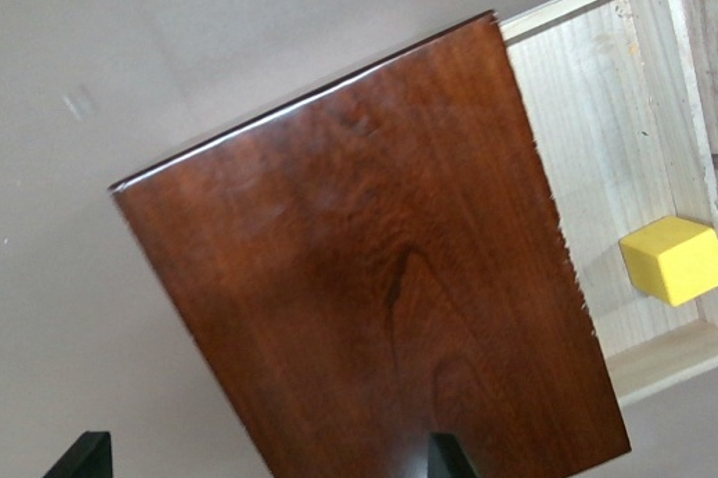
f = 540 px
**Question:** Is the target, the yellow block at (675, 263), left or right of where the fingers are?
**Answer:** Right

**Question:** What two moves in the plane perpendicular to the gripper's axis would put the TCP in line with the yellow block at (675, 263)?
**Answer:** Right by 29.6 centimetres / up by 2.4 centimetres

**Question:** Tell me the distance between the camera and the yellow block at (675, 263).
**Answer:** 41.1 centimetres

